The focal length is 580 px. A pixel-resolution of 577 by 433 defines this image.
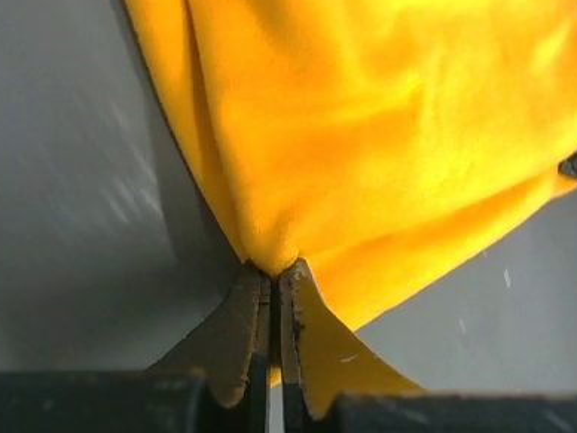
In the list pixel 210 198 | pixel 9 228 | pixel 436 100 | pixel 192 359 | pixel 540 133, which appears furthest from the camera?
pixel 540 133

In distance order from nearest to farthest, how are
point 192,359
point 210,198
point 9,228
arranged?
1. point 192,359
2. point 9,228
3. point 210,198

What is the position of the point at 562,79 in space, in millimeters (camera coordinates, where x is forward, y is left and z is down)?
(197, -93, -46)

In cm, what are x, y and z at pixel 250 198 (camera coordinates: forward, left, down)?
(13.1, 0.9, -0.4)

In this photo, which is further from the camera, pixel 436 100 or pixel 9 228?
pixel 436 100

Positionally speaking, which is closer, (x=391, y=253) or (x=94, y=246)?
(x=94, y=246)

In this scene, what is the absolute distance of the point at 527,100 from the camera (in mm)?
186

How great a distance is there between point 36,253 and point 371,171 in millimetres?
79

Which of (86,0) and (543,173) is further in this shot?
(543,173)

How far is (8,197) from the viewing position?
0.385ft

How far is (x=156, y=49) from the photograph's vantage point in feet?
0.414

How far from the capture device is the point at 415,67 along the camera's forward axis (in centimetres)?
15.5

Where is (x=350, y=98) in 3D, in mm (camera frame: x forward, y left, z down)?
(141, -15, -29)

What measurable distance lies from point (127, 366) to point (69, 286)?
2.5 centimetres

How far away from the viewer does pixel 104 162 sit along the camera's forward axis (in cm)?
12.9

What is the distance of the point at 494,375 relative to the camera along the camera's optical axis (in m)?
0.228

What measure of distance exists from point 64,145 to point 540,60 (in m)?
0.152

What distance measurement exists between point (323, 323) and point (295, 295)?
16 mm

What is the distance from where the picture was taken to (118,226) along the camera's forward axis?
13.2 cm

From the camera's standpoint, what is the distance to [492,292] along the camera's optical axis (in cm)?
22.2

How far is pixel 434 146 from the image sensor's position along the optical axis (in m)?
0.159
